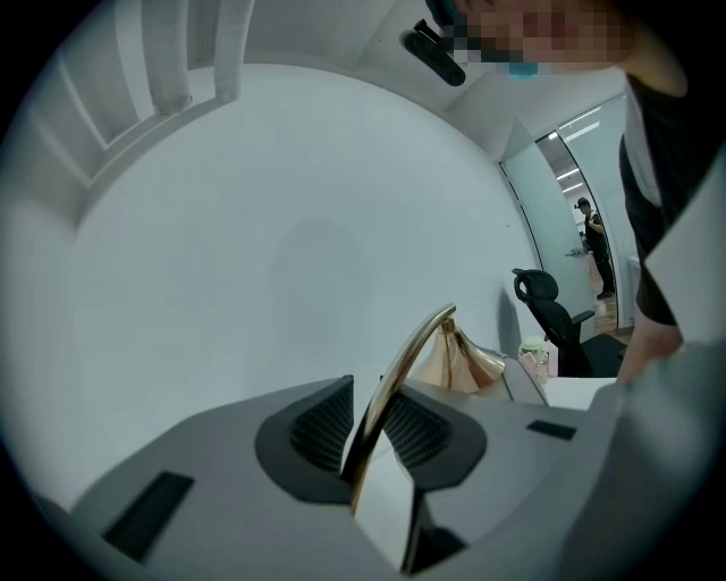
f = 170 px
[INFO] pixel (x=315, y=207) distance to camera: 40 cm
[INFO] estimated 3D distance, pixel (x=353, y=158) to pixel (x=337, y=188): 16 cm
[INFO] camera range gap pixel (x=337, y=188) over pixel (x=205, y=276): 16 cm
